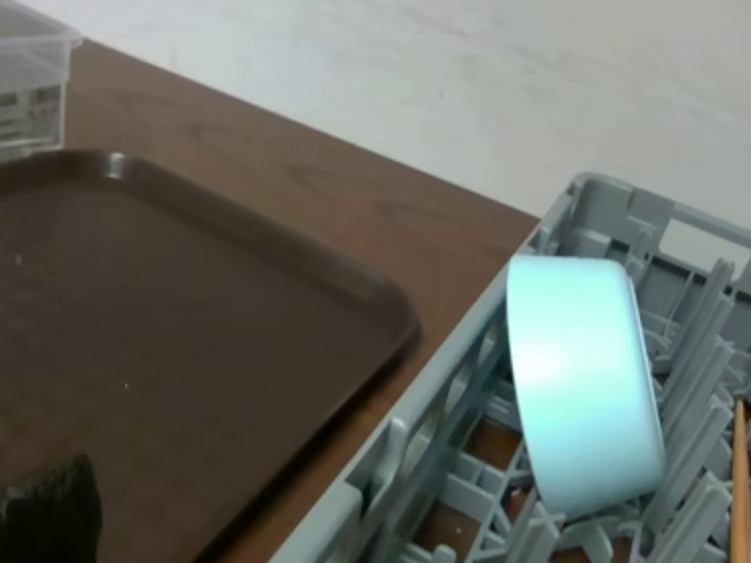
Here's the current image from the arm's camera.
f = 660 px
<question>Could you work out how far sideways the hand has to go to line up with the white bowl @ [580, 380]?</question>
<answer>5.0 centimetres to the right</answer>
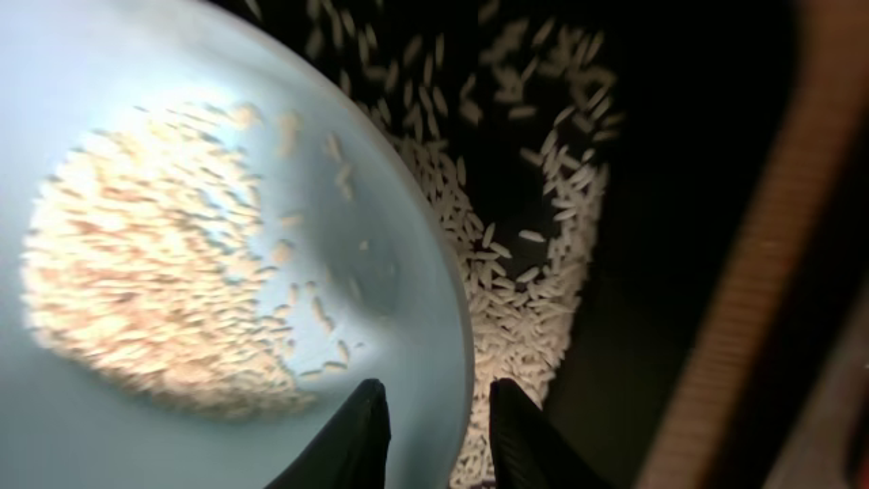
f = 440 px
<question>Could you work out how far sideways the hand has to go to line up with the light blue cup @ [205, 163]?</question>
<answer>5.9 centimetres to the left</answer>
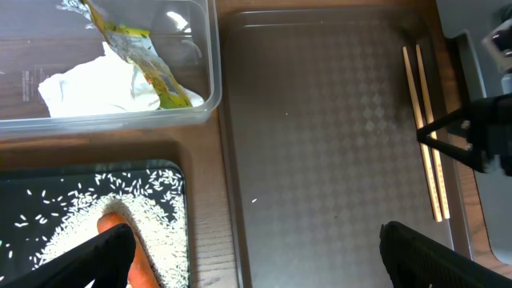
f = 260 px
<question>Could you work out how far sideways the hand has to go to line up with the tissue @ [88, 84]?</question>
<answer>19.5 centimetres to the left</answer>
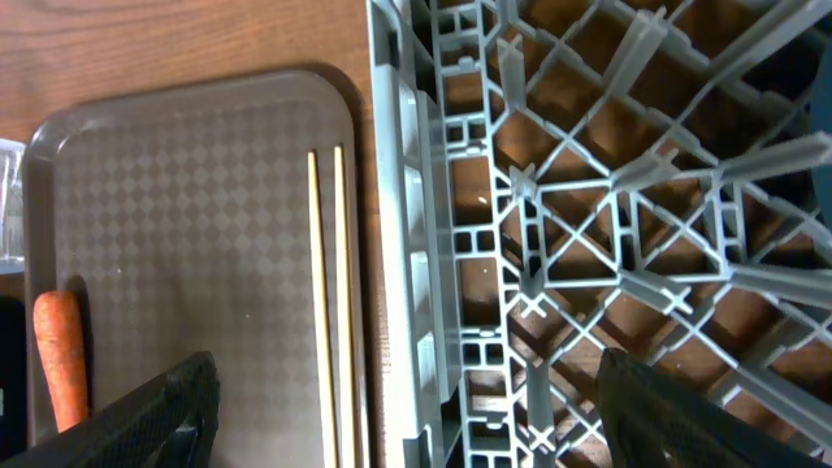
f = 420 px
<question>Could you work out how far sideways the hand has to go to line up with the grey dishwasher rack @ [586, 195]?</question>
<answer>9.9 centimetres to the right</answer>
